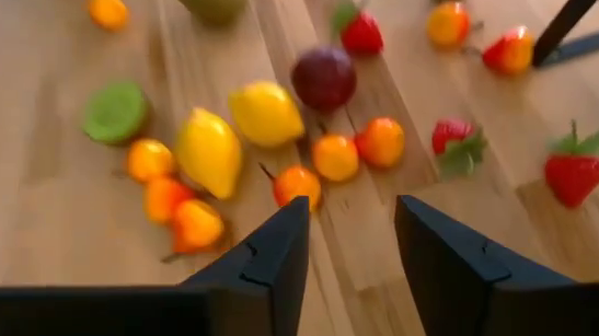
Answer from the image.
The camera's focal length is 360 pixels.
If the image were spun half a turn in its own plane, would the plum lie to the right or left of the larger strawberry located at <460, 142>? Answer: right
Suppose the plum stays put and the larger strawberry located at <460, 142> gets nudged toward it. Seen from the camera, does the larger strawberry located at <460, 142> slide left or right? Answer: left
